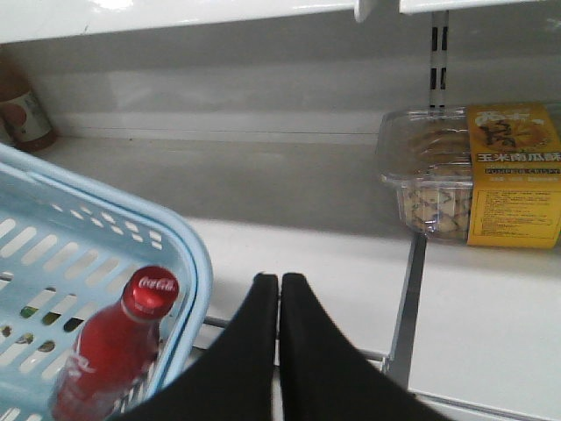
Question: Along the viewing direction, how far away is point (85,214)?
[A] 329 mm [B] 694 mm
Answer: A

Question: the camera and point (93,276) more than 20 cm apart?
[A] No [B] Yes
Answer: B

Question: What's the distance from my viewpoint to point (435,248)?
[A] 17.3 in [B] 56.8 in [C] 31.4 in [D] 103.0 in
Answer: A

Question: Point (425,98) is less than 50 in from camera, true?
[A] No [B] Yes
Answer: B

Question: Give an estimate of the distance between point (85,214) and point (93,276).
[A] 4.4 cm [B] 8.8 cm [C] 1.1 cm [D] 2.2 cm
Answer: B

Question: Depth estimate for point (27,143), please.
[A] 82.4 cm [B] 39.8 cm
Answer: A

